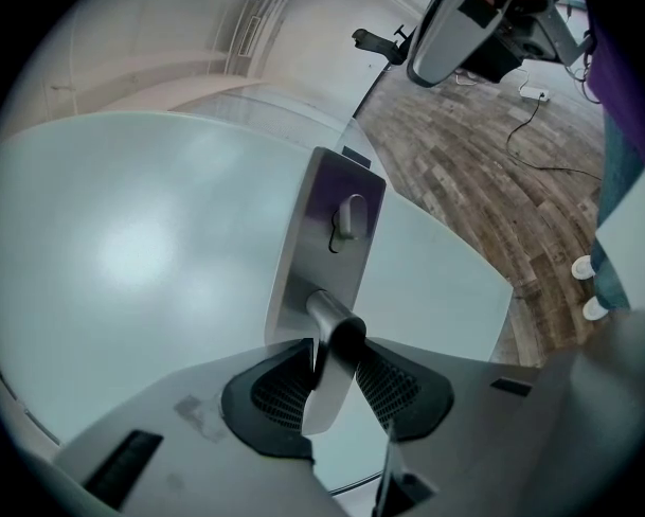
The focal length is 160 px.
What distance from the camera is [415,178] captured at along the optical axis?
125.7 cm

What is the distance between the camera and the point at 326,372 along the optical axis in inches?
3.22

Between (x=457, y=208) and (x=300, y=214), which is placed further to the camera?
(x=457, y=208)

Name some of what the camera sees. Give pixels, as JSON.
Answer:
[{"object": "lever", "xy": [325, 341]}]

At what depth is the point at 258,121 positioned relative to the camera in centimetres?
120.8

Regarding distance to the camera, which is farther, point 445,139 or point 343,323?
point 445,139

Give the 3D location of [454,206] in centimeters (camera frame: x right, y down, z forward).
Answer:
(91.2, -36.8, 88.0)

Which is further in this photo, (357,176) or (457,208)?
(457,208)

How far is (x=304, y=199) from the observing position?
113mm

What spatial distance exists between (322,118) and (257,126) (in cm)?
143.5

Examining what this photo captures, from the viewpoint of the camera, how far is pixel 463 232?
2.629ft

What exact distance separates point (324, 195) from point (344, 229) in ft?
0.098

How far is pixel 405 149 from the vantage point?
1.452m

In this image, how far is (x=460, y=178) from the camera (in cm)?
84.9

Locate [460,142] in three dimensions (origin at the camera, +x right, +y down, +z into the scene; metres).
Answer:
(1.077, -0.929, 0.845)

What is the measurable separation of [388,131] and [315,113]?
1168mm

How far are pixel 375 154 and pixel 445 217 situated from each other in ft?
5.291

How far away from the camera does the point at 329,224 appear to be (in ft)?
0.380
